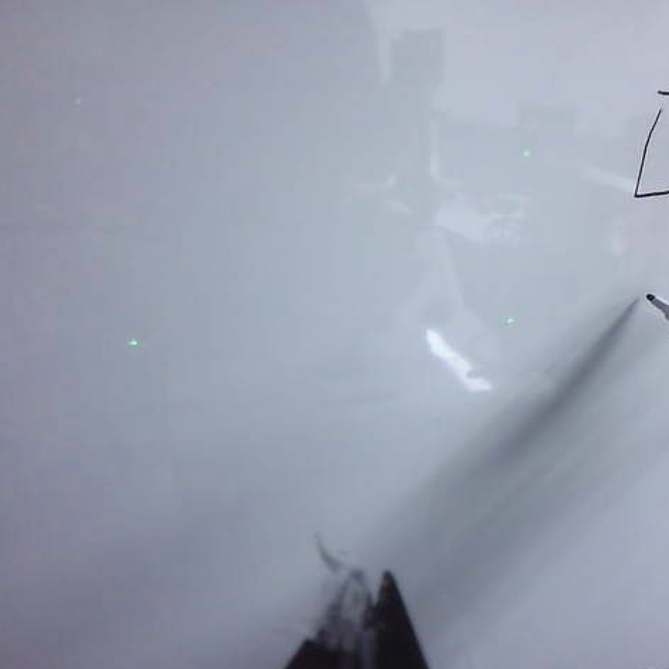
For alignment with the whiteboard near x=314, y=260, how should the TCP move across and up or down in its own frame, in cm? The gripper should go 5.8 cm to the left and 5.2 cm down.
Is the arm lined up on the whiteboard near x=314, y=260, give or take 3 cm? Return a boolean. false
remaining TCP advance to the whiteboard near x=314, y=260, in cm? 26.3 cm from the fingertips.
